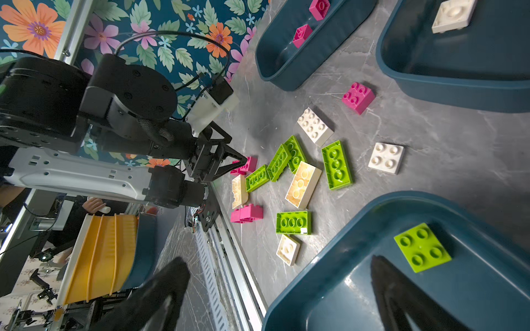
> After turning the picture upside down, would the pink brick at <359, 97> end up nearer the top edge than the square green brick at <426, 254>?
no
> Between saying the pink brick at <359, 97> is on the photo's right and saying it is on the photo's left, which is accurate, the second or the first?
the first
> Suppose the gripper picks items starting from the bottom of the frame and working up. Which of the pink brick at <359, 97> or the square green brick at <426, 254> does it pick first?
the square green brick
